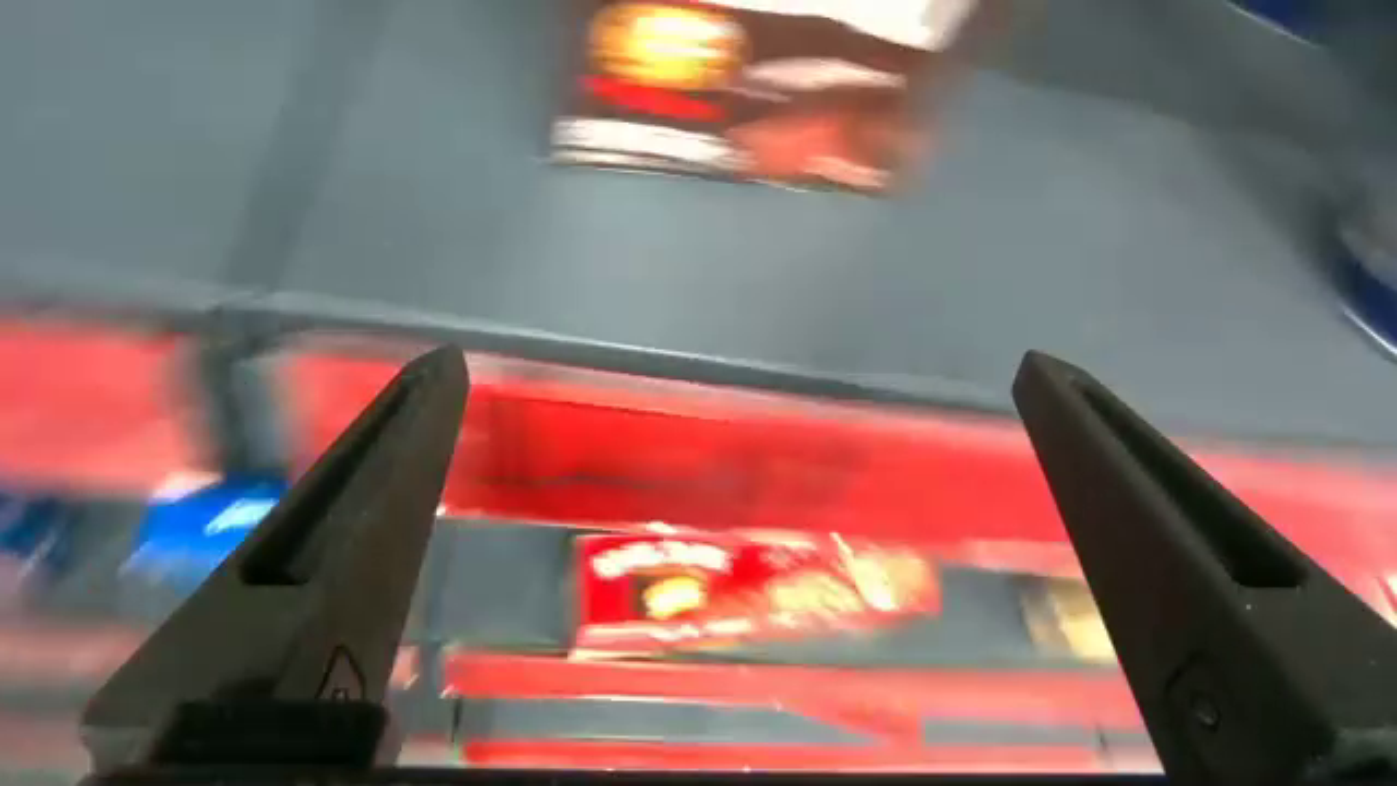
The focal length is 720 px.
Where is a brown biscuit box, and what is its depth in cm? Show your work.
Position in the image: (725, 88)
Edge pixels: (568, 96), (920, 96)
Apparent size = 920 - 568 = 352 px
Physical size ~ 8.7 cm
Depth = focal length * physical size / apparent size = 720 * 8.7 / 352 = 17.8 cm
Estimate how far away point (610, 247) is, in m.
0.179
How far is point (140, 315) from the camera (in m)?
0.145
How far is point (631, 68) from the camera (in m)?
0.165
